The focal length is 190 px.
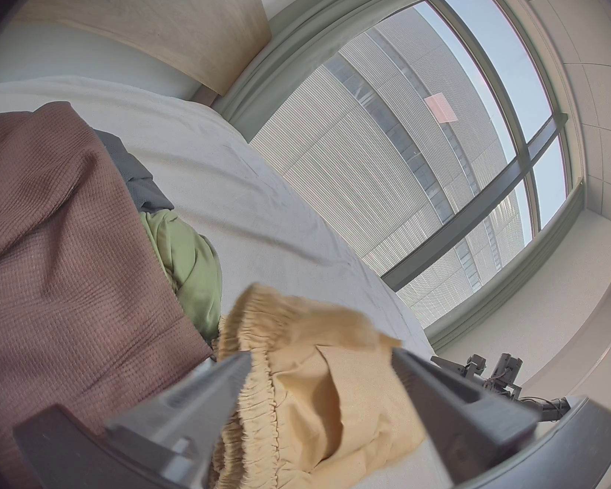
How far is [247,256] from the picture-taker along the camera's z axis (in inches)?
11.34

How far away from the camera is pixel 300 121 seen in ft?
3.17

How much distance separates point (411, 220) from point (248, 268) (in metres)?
1.29

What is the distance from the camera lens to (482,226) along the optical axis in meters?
1.16

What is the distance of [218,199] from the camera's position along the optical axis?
328 mm

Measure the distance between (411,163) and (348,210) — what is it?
0.52 metres

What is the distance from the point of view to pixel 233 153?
0.58 metres

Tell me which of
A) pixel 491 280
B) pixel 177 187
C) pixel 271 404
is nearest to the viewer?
pixel 271 404

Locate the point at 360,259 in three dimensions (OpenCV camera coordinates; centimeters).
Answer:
(30.0, 8.3, 103.6)

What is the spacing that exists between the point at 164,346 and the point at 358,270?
81.9cm

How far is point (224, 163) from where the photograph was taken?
46.3cm

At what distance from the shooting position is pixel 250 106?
806 mm

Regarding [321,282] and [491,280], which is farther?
[491,280]

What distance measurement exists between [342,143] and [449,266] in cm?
122.5

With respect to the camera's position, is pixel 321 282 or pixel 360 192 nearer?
pixel 321 282

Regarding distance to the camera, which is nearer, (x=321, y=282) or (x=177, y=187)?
(x=177, y=187)

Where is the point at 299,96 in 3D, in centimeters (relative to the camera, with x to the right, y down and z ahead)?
(-4.0, -81.0, 90.9)

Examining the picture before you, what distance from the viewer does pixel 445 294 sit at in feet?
4.59

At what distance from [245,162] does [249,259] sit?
1.499 feet

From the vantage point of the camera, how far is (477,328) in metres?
1.39

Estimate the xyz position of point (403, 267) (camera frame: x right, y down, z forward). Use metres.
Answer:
(0.747, 0.172, 1.353)

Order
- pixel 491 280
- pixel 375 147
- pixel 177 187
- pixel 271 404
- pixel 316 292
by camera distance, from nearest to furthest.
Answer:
pixel 271 404 < pixel 177 187 < pixel 316 292 < pixel 375 147 < pixel 491 280

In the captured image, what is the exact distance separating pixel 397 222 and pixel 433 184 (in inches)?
14.80
